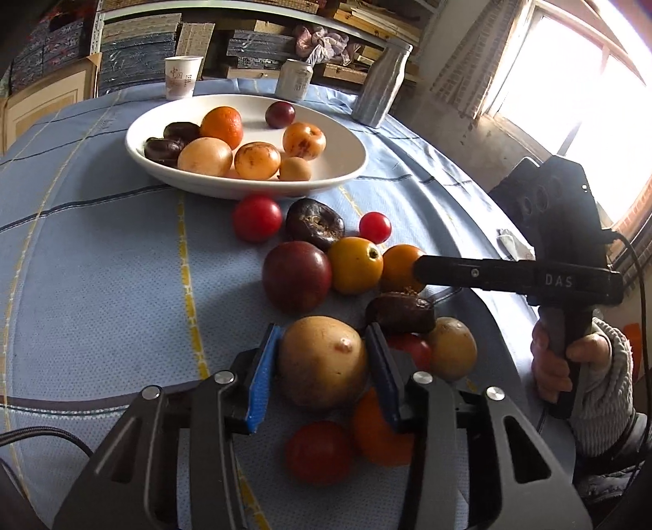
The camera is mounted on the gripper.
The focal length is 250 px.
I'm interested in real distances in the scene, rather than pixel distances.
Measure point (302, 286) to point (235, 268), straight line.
About 0.053 meters.
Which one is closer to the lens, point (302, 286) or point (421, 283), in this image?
It's point (302, 286).
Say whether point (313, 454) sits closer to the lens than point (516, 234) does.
yes
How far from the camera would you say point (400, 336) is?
0.133 meters, roughly.
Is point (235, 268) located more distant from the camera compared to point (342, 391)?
yes
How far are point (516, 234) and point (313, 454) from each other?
They're about 0.452 meters apart.
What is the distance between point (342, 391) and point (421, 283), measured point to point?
About 0.096 meters.
